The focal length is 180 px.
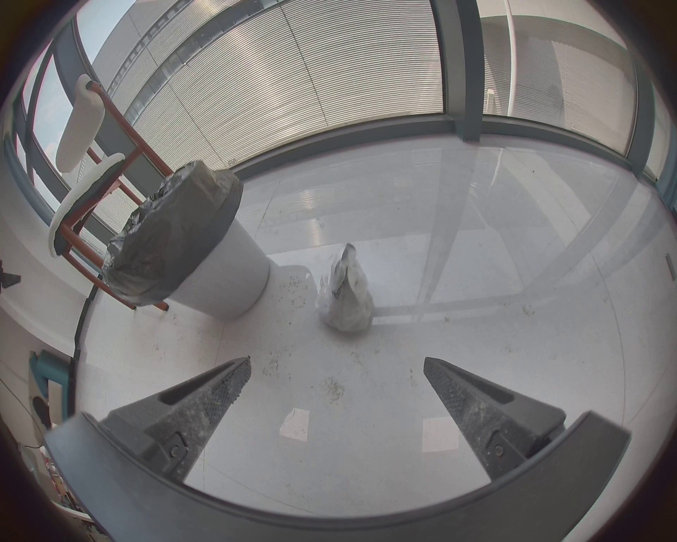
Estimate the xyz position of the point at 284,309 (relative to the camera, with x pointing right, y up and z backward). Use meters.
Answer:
(-0.092, -0.067, -0.313)

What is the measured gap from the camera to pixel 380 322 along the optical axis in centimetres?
25.3

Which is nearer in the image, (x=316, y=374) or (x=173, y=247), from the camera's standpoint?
(x=173, y=247)

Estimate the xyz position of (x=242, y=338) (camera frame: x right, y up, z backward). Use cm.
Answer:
(-17.6, -12.3, -30.8)

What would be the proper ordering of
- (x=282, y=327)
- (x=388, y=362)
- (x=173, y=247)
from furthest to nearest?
(x=282, y=327) > (x=388, y=362) > (x=173, y=247)

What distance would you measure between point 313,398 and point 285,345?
0.309ft

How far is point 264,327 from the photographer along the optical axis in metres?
0.306

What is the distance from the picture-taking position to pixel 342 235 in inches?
14.27

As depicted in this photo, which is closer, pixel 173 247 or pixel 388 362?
pixel 173 247

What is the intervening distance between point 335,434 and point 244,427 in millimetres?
154

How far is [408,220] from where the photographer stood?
0.331 meters

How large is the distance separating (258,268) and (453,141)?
664mm

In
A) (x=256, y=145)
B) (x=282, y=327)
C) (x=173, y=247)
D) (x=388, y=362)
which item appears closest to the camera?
(x=173, y=247)

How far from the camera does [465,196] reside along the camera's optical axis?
0.320m

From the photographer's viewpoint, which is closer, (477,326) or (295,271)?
(477,326)

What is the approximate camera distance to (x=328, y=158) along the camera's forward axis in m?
0.571

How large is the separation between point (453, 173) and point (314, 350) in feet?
1.601

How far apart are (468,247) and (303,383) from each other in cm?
33.8

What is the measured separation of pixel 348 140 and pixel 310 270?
1.743ft

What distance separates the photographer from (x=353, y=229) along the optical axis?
1.189 feet

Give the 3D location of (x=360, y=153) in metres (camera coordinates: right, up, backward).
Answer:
(0.077, 0.384, -0.530)

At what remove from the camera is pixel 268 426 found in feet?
0.700

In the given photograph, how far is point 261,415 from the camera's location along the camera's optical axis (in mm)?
224
